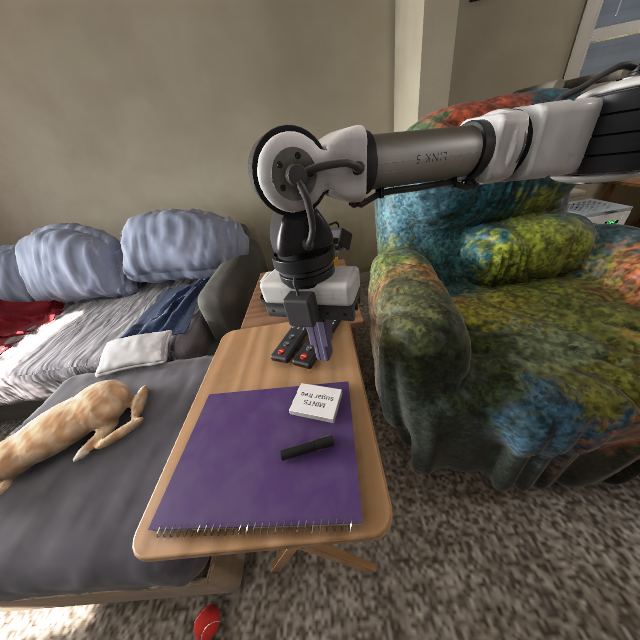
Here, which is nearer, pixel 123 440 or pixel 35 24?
pixel 123 440

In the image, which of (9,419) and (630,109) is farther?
(9,419)

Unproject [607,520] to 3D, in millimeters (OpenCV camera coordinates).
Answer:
(860, 600, 732)

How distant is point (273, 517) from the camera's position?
1.022ft

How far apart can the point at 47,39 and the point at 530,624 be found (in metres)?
3.013

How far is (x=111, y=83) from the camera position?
4.503ft

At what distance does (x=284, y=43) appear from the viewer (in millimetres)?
1309

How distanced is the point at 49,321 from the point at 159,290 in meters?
0.622

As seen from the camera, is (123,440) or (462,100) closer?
(123,440)

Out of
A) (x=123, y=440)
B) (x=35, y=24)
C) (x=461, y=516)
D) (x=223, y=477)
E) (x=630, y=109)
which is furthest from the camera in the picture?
(x=35, y=24)

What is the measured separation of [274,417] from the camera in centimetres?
42.8

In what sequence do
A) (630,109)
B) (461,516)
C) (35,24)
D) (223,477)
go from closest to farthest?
(630,109), (223,477), (461,516), (35,24)

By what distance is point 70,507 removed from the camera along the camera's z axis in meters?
0.598

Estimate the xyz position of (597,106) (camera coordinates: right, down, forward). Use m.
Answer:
(0.270, -0.208, 0.238)

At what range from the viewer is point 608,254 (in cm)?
80.3

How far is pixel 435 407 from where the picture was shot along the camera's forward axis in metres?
0.628

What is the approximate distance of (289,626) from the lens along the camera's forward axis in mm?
668

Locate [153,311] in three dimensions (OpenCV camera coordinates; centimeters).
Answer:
(-91.5, -4.7, 134.5)

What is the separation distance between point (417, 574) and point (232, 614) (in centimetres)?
54.4

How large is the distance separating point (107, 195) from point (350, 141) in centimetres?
223.0

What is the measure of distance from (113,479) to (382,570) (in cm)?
79.8

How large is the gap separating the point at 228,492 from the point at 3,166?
8.476 ft

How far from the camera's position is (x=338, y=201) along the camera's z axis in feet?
5.812
